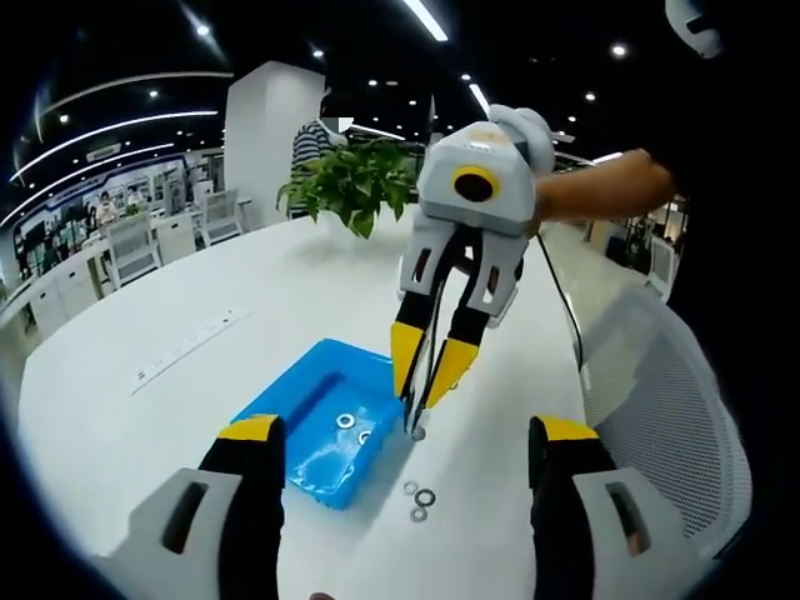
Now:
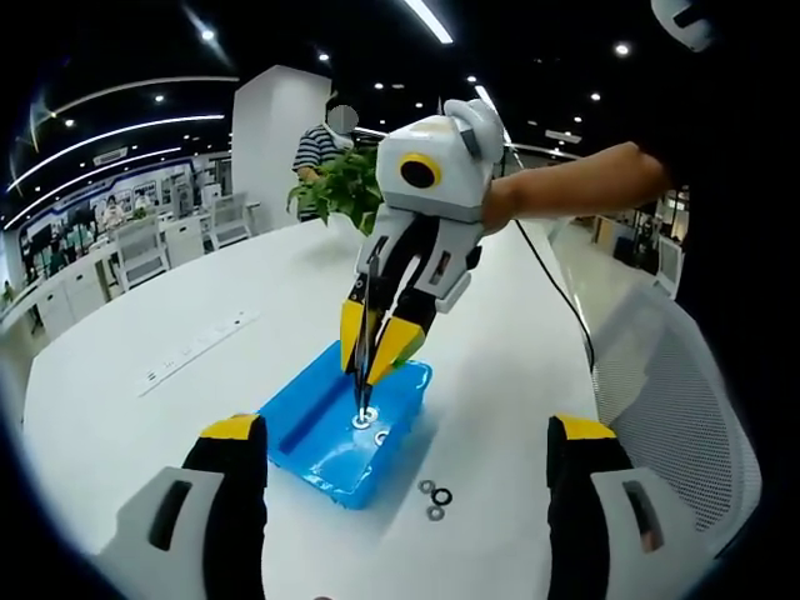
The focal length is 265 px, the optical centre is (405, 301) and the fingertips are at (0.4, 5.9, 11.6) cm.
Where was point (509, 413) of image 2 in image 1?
[493, 414]
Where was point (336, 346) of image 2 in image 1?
[324, 344]
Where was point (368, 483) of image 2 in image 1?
[350, 483]
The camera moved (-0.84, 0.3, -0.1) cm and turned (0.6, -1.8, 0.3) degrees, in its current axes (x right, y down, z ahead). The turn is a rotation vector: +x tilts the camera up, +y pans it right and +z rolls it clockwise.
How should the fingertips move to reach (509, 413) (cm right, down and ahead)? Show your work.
Match in image 1: (493, 414)
Lens distortion: too large to triangulate
Depth by eye ≈ 27.7 cm
Right of the camera ≈ 12.3 cm
Down from the camera ≈ 13.2 cm
From the fingertips = (right, down, depth) - fingertips = (12.3, 13.2, 27.7) - (0.4, 5.9, 11.6) = (11.9, 7.3, 16.1) cm
Between the fingers? no
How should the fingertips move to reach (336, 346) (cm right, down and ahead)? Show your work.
Match in image 1: (324, 344)
Lens distortion: small
Corrected for the turn = (324, 344) rotated by (-0.6, 1.8, -0.3) degrees = (333, 347)
Shift in x = 333 - 336 = -3 px, too small to triangulate
Depth by eye ≈ 30.4 cm
Right of the camera ≈ -8.2 cm
Down from the camera ≈ 5.4 cm
From the fingertips = (right, down, depth) - fingertips = (-8.2, 5.4, 30.4) - (0.4, 5.9, 11.6) = (-8.6, -0.5, 18.8) cm
Between the fingers? no
